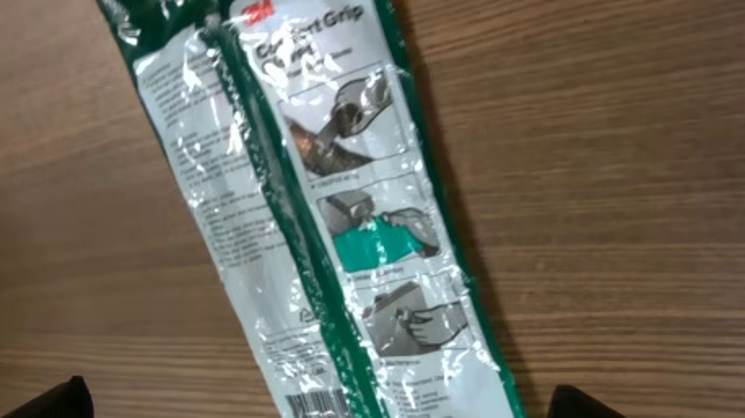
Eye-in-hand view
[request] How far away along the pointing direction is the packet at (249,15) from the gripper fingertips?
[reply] 17 cm.
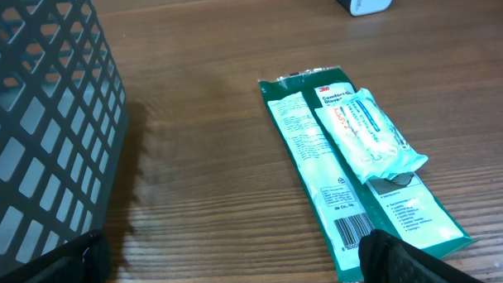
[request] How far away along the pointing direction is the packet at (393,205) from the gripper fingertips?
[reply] 16 cm.
